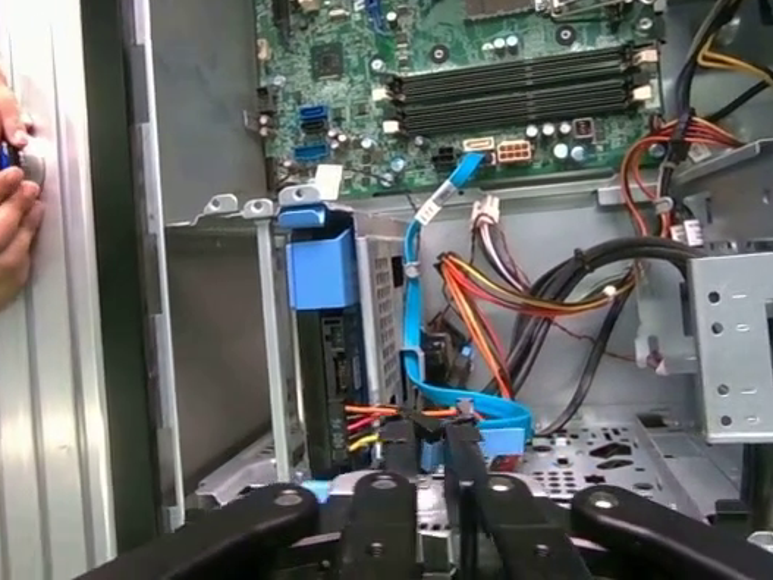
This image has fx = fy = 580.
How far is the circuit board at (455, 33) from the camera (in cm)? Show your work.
Actual span ≈ 24.4 cm
Endpoints: (259, 37), (656, 30)
Span in pixels = √((656 - 259)² + (37 - 30)²) = 397 px
Distance from the camera = focal length × actual span / span in pixels = 580 × 24.4 / 397 = 35.6 cm
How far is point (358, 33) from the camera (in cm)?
36.7
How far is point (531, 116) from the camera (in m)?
0.335
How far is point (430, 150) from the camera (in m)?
0.355
